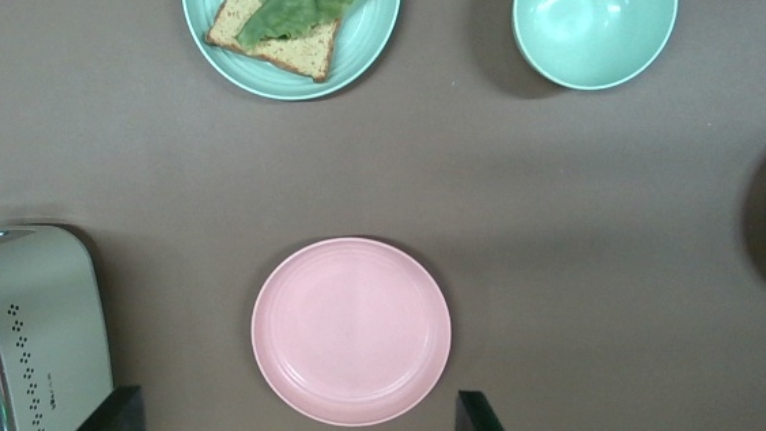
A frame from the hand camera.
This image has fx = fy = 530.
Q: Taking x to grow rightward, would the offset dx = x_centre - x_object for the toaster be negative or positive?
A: Positive
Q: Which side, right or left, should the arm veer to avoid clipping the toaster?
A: Right
